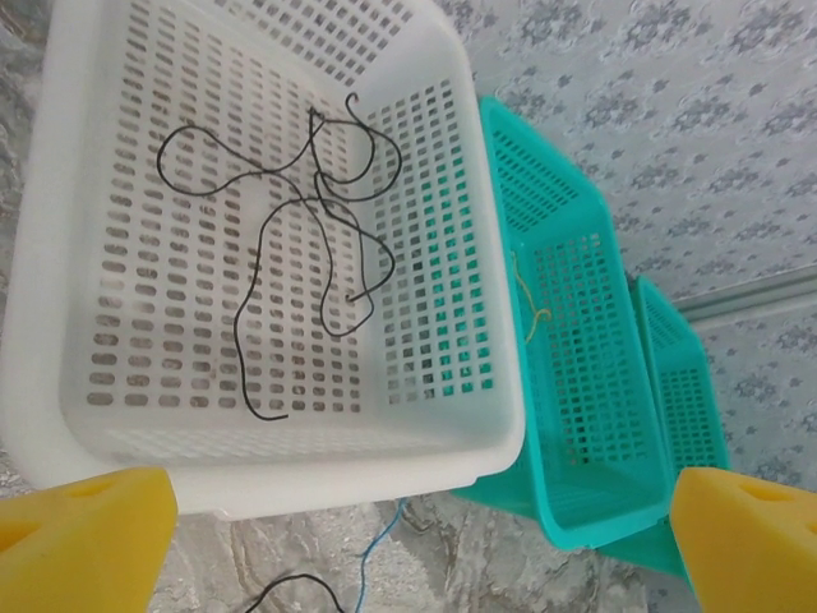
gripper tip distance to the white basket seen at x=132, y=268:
228 mm
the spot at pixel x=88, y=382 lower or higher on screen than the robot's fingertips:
higher
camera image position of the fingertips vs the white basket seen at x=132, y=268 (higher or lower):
lower
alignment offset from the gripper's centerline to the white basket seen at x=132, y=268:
150 mm left, then 21 mm down
